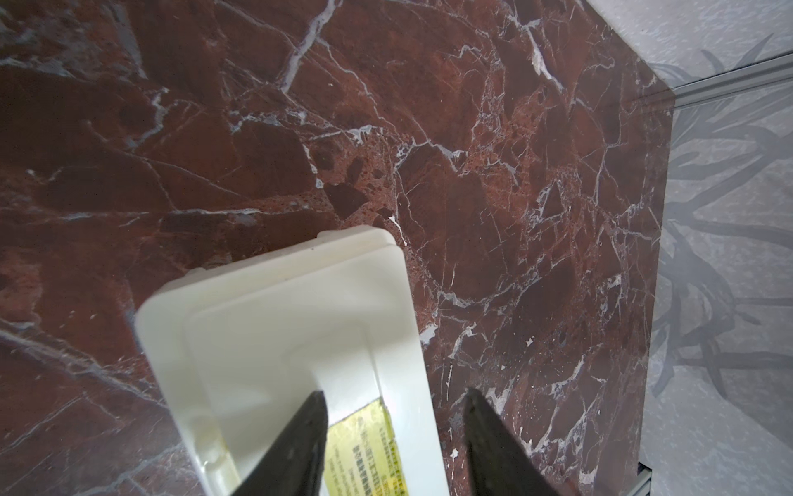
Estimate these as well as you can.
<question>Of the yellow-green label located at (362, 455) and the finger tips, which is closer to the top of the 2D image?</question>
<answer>The finger tips.</answer>
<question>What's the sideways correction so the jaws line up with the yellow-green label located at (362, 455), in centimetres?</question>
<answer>1.3 centimetres to the left.</answer>
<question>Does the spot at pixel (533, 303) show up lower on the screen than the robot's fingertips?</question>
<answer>No.</answer>
